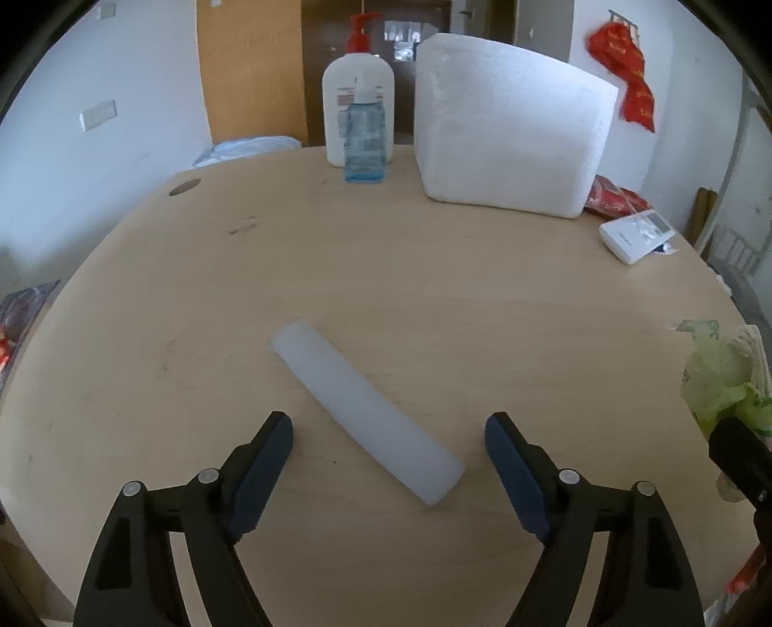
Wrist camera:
Suppose the image is rotated 180 degrees. Which of the long white foam bar or the large white foam block seen at 511,126 would end up nearer the bottom edge?
[A] the large white foam block
[B] the long white foam bar
A

Suppose a lens blur is added that grows stronger with distance from the camera. Which of the long white foam bar or the large white foam block seen at 511,126 would be less blurred?
[A] the large white foam block
[B] the long white foam bar
B

Would a depth camera at this viewpoint give the long white foam bar a greater depth reading than the small blue bottle seen at 365,140?
[A] yes
[B] no
B

To carry something from the large white foam block seen at 511,126 over to the small blue bottle seen at 365,140, which direction in the camera image does the arm travel, left or right?
[A] left
[B] right
A

For an observer opposite the camera and looking at it, does the long white foam bar appear to the right of the large white foam block seen at 511,126?
[A] no
[B] yes
B

